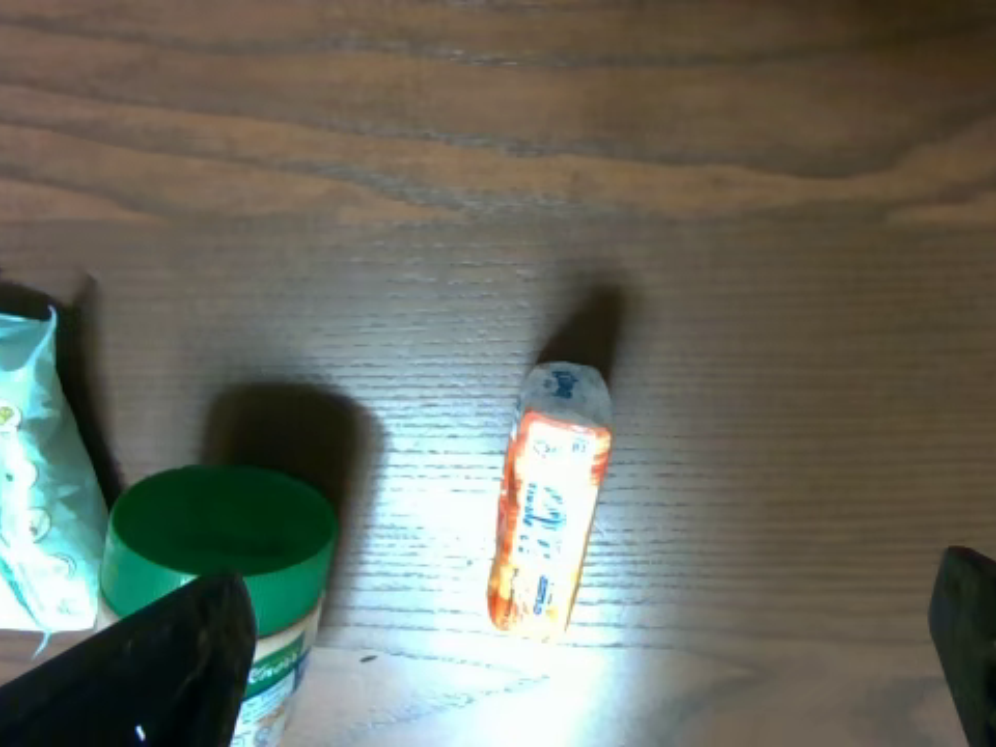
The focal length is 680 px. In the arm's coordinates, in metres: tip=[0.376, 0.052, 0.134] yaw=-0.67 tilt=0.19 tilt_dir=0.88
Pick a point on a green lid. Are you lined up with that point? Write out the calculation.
Green lid: pixel (206, 519)
Where the gripper would land: (577, 415)
Gap right in the picture ≈ -0.116 m
Gap up in the picture ≈ -0.038 m
Picture right, in the arm's axes = (cos(yaw), sin(yaw)) = (cos(-0.67), sin(-0.67)) = (0.784, -0.621)
Picture up, in the arm's axes = (-sin(yaw), cos(yaw)) = (0.621, 0.784)
Move = gap right × picture right + gap up × picture up = -0.116 × (0.784, -0.621) + (-0.038) × (0.621, 0.784) = (-0.115, 0.042) m
New position = tip + move = (0.376, 0.052) + (-0.115, 0.042) = (0.261, 0.094) m
Length of the move = √((-0.115)² + 0.042²) = 0.122 m
Lined up (within 0.02 m)? 0.122 ≥ 0.02, so no
